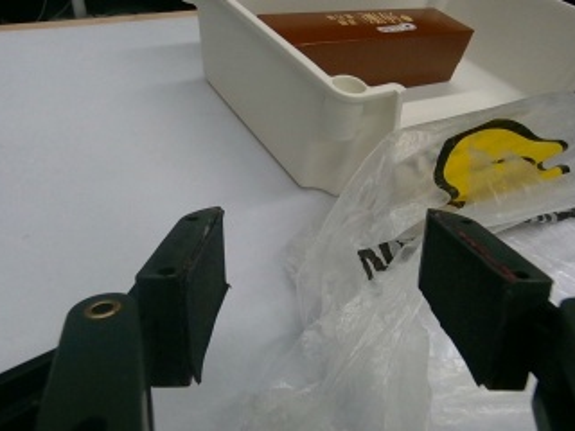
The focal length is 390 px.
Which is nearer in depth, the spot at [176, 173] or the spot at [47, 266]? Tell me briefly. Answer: Closer: the spot at [47, 266]
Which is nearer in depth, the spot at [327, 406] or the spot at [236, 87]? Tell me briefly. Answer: Closer: the spot at [327, 406]
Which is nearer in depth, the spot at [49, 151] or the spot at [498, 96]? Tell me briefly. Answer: Closer: the spot at [49, 151]
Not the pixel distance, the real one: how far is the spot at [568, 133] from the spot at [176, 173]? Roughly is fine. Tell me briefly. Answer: Straight line: 25 centimeters.
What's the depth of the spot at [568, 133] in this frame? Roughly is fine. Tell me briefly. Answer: About 25 centimeters from the camera.
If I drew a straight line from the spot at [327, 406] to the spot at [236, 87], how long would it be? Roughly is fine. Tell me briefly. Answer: Estimated: 20 centimeters.
